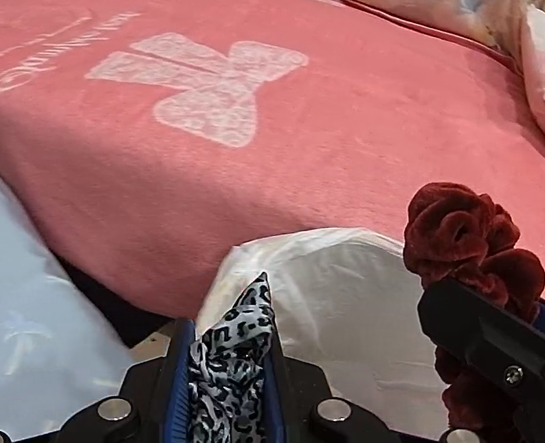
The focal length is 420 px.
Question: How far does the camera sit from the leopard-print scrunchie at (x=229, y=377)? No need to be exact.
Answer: 0.10m

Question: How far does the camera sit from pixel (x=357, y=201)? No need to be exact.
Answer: 0.38m

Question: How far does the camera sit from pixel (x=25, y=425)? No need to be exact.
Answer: 0.21m

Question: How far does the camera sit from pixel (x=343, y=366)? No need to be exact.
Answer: 0.48m

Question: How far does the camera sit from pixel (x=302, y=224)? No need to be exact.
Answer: 0.37m

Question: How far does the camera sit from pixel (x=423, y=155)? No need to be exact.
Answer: 0.46m

